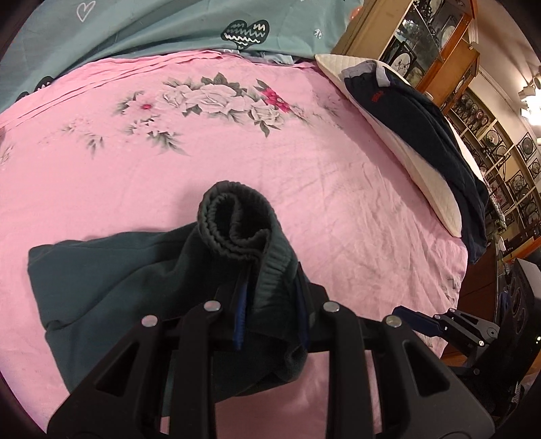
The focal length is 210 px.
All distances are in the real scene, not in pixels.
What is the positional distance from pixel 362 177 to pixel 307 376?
0.341 m

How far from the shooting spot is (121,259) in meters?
0.145

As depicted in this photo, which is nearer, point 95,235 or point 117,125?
point 95,235

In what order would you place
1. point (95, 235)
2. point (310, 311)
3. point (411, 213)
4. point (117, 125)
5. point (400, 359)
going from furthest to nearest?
point (411, 213) → point (117, 125) → point (95, 235) → point (310, 311) → point (400, 359)

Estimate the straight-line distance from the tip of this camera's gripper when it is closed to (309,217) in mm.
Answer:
132

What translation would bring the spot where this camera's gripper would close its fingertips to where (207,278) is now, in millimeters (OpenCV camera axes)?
(-44, 10, 6)

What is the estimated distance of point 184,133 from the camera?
256 mm

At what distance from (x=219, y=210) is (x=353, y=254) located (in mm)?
184

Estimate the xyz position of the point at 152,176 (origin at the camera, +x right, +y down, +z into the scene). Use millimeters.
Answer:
(-136, -44, 210)

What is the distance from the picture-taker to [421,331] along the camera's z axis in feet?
0.447

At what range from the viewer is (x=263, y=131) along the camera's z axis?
1.018 feet

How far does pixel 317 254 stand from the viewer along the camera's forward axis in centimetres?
22.6

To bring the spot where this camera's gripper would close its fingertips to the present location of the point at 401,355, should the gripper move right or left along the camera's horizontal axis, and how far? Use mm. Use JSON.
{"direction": "right", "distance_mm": 42}

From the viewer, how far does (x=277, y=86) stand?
1.394ft

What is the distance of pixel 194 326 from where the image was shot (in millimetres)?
63

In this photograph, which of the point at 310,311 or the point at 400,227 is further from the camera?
the point at 400,227

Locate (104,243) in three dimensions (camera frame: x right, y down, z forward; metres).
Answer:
(-0.153, 0.026, 0.146)

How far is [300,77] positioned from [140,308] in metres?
0.630

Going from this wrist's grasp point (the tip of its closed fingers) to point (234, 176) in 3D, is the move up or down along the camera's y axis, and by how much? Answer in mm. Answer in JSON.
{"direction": "up", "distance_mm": 82}

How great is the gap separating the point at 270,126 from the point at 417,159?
1.215ft

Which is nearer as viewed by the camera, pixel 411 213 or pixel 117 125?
pixel 117 125

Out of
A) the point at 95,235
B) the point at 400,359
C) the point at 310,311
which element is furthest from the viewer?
the point at 95,235

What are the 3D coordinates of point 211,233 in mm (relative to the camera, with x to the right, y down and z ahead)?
(-34, 11, 117)

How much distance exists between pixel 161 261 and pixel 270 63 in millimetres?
568

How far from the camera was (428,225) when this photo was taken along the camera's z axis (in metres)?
0.375

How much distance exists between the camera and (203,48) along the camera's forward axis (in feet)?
1.184

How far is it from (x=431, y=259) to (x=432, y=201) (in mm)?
168
